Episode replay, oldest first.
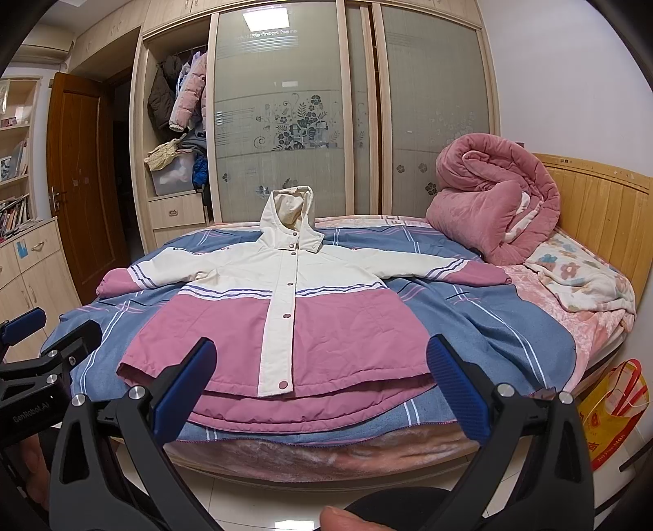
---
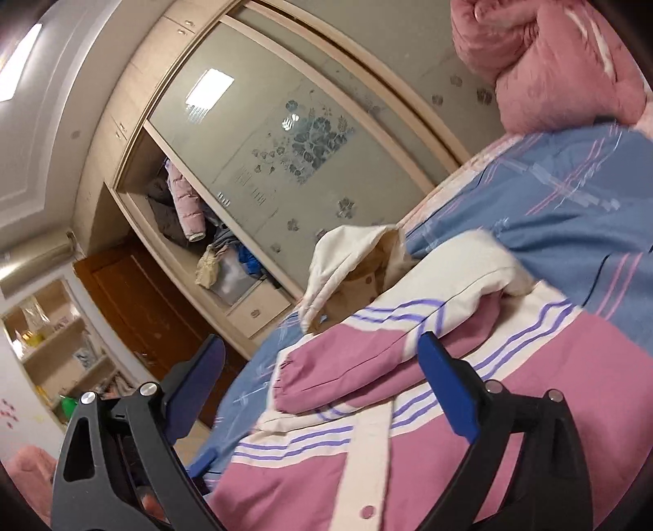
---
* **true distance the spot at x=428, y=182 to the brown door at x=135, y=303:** 93 inches.
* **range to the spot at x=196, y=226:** 49 inches.
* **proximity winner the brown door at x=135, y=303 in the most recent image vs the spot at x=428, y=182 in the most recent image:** The spot at x=428, y=182 in the most recent image.
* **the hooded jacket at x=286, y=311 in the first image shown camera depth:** 20 inches.
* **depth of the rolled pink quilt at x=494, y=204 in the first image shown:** 31 inches.
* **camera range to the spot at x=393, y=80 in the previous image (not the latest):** 44 inches.
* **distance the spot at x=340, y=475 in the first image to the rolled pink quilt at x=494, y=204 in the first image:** 39 inches.
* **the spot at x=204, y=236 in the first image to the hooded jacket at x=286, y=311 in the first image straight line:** 29 inches.
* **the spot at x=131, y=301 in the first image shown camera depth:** 21 inches.
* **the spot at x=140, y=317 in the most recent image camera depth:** 68 inches.
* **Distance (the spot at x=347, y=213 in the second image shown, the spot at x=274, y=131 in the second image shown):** 19 inches.
